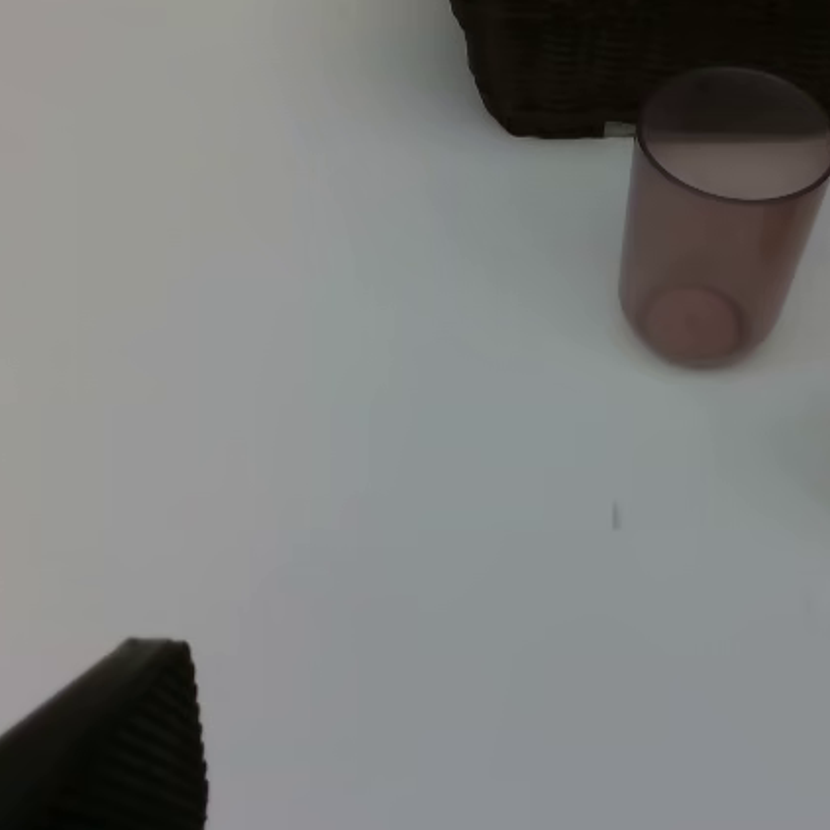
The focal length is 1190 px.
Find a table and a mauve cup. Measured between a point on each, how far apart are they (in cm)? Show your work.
Table: at (210, 295), depth ≈ 46.7 cm
Mauve cup: at (725, 214), depth ≈ 38.3 cm
Gap in the image plane ≈ 19.0 cm
Depth gap = 46.7 - 38.3 = 8.4 cm
Distance = sqrt(gap in the image plane^2 + depth gap^2) = sqrt(19.0^2 + 8.4^2) = 20.8 cm
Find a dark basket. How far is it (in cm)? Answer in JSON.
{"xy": [762, 42], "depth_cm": 47.5}
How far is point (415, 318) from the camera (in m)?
0.467
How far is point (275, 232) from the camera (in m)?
0.489
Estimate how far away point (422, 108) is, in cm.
54.0
